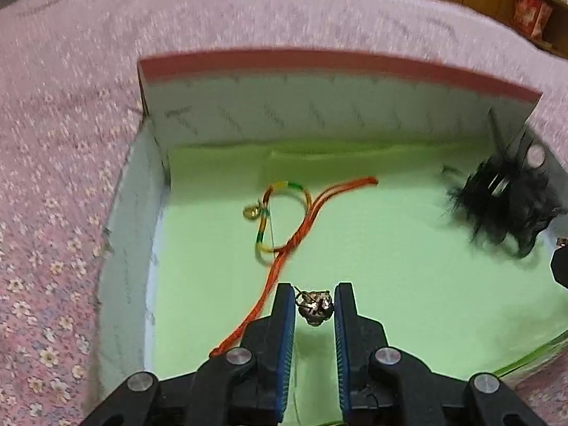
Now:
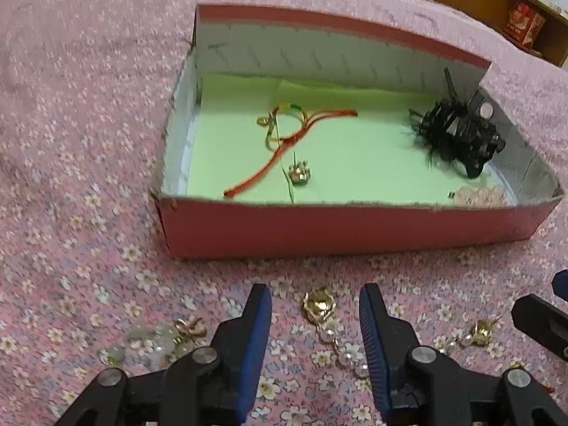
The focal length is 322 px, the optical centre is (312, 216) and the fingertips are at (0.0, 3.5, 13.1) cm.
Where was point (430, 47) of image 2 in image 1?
[468, 83]
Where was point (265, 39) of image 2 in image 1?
[242, 96]
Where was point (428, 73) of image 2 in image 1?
[466, 117]
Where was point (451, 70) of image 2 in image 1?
[496, 111]
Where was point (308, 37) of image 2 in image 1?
[302, 86]
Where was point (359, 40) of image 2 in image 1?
[375, 83]
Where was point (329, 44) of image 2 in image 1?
[333, 92]
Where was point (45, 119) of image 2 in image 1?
out of view
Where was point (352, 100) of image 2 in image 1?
[370, 164]
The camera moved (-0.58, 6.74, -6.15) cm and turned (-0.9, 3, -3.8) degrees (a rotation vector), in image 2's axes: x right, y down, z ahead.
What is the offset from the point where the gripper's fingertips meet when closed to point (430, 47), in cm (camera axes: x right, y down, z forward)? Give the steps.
Match in image 1: (468, 83)
Lens distortion: too large to triangulate
Depth ~ 24.5 cm
Right of the camera ~ 10.5 cm
Down from the camera ~ -15.1 cm
From the fingertips = (right, down, depth) - fingertips = (10.5, -15.1, 24.5) - (0.0, 3.5, 13.1) = (10.5, -18.6, 11.4) cm
Between the fingers? no
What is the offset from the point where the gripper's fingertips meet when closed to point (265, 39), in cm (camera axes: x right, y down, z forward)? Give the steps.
Match in image 1: (242, 96)
Lens distortion: too large to triangulate
Depth ~ 22.5 cm
Right of the camera ~ -3.7 cm
Down from the camera ~ -13.9 cm
From the fingertips = (right, down, depth) - fingertips = (-3.7, -13.9, 22.5) - (0.0, 3.5, 13.1) = (-3.7, -17.4, 9.4) cm
Between the fingers? no
